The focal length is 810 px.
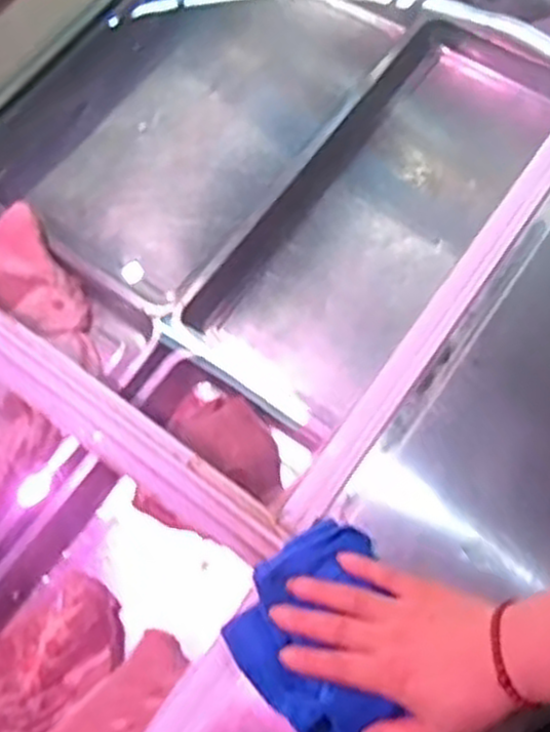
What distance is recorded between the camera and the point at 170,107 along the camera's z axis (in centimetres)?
112.1

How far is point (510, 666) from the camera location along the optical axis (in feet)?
1.667

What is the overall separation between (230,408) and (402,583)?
1.217ft

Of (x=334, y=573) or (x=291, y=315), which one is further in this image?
(x=291, y=315)

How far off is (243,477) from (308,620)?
0.310 m

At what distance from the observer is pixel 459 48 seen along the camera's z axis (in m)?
1.060

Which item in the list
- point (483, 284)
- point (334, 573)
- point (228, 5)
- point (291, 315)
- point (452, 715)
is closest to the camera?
point (452, 715)

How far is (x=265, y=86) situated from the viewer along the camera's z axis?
1114 mm

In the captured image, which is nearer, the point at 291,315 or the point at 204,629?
the point at 204,629

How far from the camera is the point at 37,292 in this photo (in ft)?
3.297

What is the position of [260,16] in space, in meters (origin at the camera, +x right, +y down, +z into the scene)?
(-0.020, -0.511, 1.143)

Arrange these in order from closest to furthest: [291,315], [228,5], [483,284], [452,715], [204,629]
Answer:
[452,715], [483,284], [204,629], [291,315], [228,5]

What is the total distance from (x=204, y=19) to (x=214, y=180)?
0.905 ft

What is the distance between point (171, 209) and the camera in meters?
1.059

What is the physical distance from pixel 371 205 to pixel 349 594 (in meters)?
0.580

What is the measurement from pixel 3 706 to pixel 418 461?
19.98 inches

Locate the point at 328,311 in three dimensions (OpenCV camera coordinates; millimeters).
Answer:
(69, -70, 986)

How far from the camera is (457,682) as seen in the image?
52.7cm

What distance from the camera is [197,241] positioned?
1.040 metres

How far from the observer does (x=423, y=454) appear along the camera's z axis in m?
0.659

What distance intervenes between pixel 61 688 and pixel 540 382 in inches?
22.47

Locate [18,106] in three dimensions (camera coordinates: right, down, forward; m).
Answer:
(-0.358, -0.370, 1.141)
